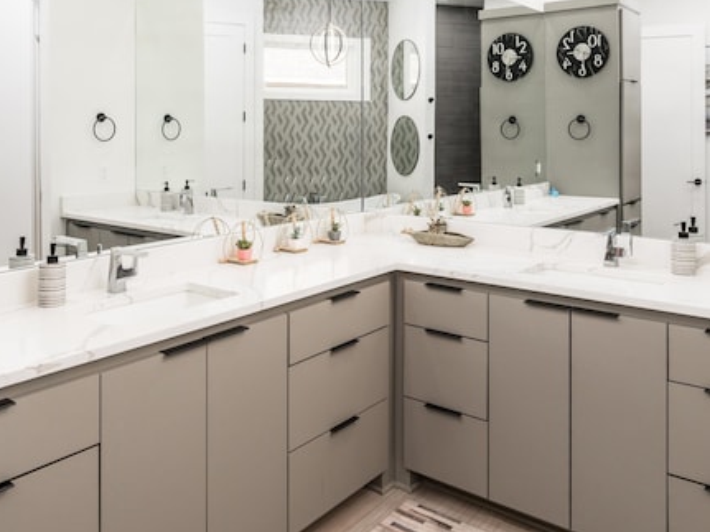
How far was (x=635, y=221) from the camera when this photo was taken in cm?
264

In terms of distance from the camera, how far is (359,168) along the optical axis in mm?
3364

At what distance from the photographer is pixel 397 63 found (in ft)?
10.6

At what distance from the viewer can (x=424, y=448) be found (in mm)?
2668

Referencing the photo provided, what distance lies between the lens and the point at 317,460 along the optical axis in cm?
235

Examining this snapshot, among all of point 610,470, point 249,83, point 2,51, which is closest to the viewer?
point 2,51

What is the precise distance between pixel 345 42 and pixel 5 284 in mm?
1874

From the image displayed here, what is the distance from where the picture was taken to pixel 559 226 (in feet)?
9.32

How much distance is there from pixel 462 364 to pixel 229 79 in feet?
4.64

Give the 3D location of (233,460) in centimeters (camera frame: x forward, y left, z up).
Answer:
(201, 34, -55)

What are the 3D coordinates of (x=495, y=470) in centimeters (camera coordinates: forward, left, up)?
(249, -48, -71)

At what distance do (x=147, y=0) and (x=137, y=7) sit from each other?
0.06 metres

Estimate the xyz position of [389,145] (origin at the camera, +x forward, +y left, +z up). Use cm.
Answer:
(334, -16, 56)

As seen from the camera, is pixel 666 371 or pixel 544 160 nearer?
pixel 666 371

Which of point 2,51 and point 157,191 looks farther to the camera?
point 157,191

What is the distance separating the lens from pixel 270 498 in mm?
2161

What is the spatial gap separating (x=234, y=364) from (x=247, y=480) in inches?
13.9

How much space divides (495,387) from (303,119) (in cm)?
144

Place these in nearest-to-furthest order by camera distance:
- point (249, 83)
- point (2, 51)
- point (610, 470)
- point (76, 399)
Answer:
point (76, 399) < point (2, 51) < point (610, 470) < point (249, 83)

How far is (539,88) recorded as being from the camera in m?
2.89

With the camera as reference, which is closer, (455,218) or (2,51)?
(2,51)

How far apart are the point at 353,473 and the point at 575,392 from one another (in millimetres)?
817

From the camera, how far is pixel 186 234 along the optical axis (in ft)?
8.42
